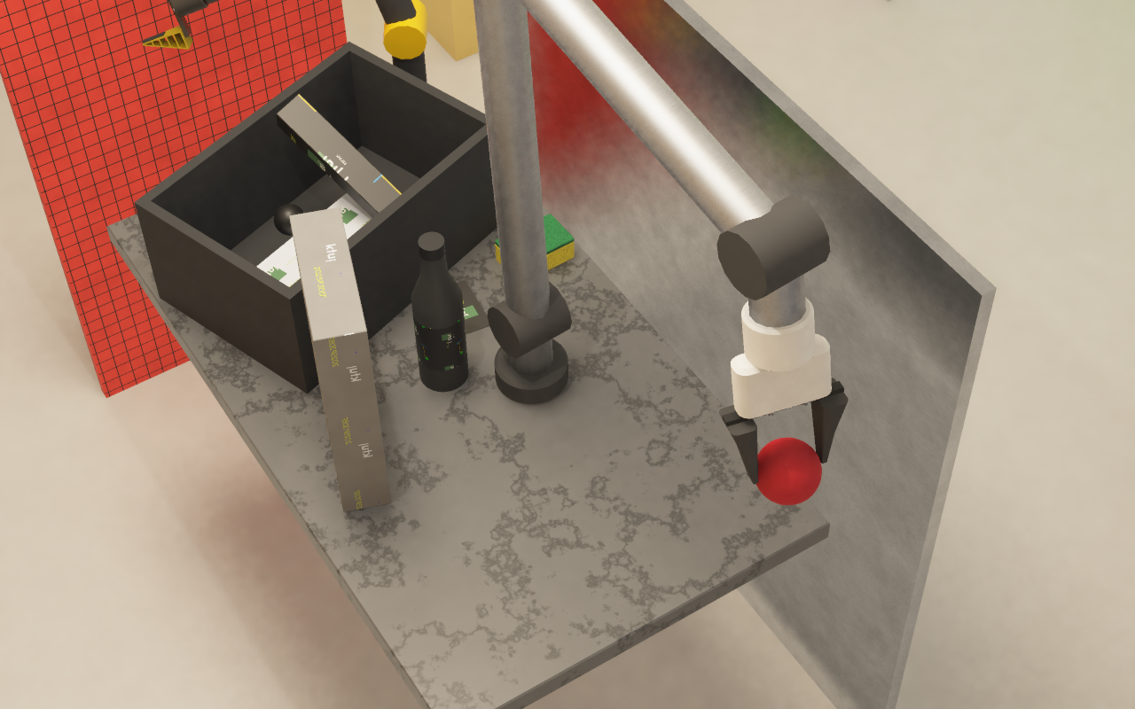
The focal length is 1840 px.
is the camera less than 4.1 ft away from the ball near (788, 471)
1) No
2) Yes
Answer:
1
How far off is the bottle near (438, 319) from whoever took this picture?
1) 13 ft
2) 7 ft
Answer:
2
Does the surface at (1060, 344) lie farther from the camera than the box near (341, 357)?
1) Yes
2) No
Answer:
1
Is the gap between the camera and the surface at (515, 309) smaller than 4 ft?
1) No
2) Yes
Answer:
1
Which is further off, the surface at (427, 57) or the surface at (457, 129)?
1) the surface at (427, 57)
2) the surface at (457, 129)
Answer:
1
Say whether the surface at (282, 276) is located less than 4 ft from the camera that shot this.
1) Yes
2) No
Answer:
2
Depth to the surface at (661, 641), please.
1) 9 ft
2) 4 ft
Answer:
1
